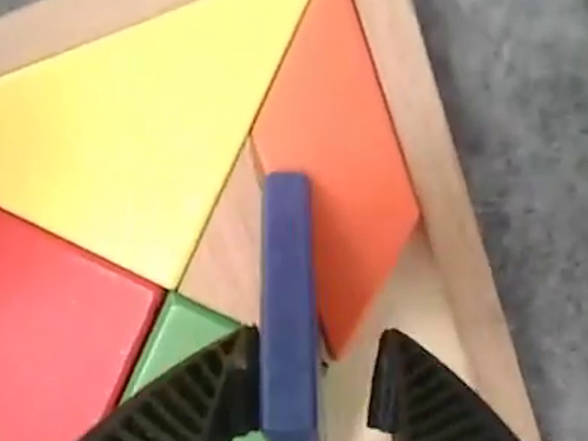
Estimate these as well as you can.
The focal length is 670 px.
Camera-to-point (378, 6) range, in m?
0.120
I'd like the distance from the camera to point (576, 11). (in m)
0.127
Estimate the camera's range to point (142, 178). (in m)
0.131
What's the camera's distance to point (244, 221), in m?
0.131
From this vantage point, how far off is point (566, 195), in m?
0.135
